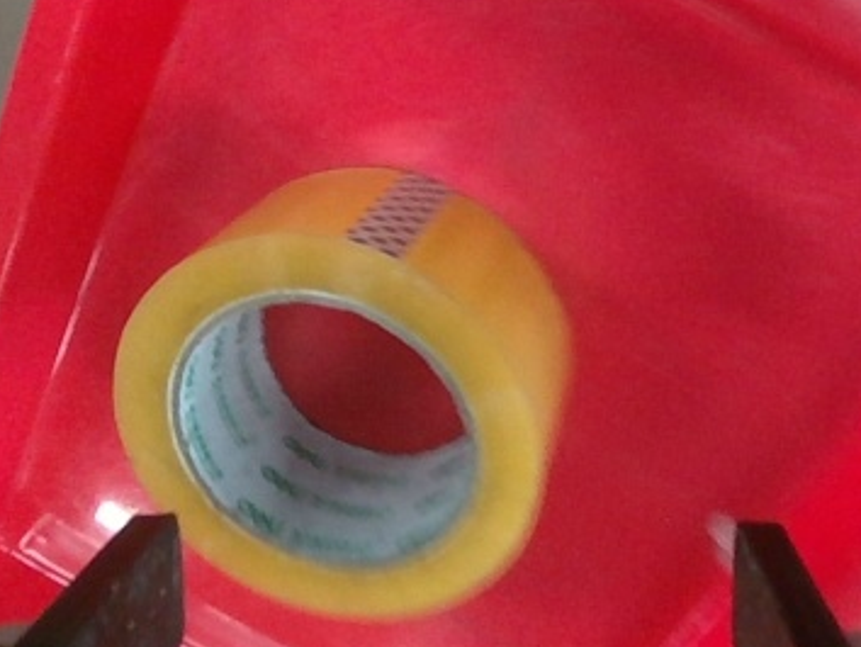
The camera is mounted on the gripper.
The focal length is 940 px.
Q: From the wrist camera view, how far is the tape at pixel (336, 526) from the fingertips (centimeters)?
A: 11.3 centimeters.
